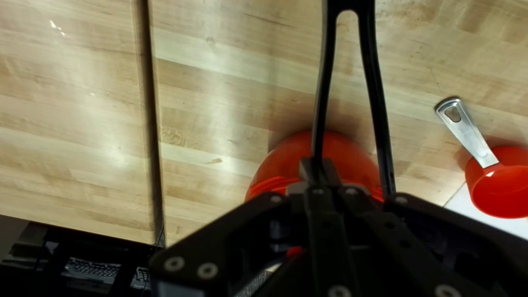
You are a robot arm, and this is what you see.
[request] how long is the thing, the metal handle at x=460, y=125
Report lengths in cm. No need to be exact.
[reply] It's 7 centimetres long.
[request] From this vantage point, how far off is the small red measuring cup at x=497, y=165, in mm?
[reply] About 259 millimetres.
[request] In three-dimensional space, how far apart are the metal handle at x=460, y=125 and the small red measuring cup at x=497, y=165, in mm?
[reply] Estimated: 49 millimetres.
